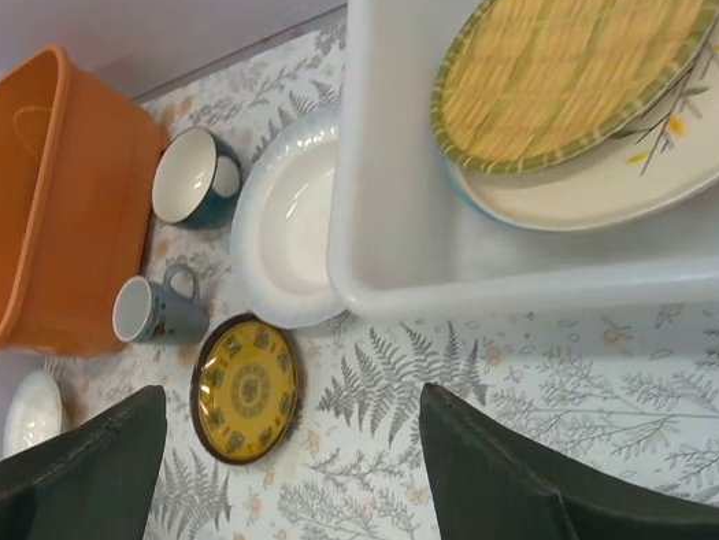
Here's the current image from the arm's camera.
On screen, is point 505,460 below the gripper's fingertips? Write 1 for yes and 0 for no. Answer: 1.
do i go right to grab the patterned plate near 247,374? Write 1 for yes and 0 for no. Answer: 0
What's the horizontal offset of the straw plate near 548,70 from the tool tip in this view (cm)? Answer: Approximately 16.3 centimetres to the right.
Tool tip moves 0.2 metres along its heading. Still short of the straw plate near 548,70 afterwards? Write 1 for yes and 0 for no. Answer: 1
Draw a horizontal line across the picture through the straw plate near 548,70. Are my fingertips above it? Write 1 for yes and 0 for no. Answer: 0.
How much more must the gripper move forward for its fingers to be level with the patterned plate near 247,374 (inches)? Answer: 9.2 inches.
